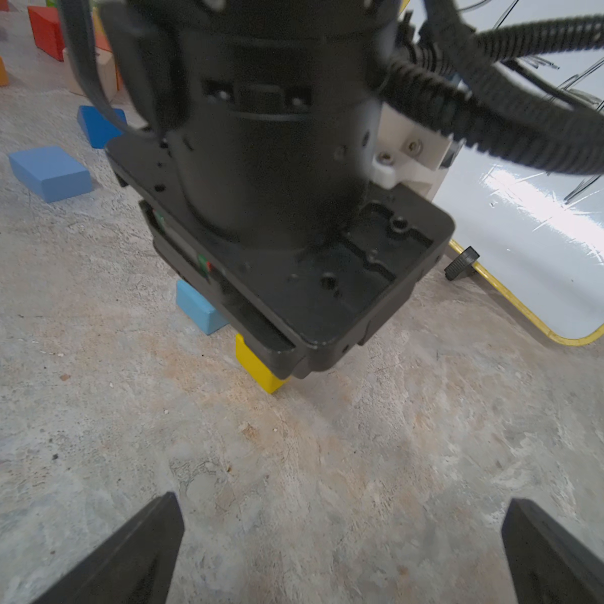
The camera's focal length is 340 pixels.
Q1. Robot self-check: advance 70 millimeters in gripper direction; still short of the blue block at <48, 170>? Return JSON.
A1. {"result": true}

Q2. Lateral offset, tool tip to the blue block at <48, 170>? (Unit: millimetres) Return JSON. Count left as positive.
A2. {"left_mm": 187}

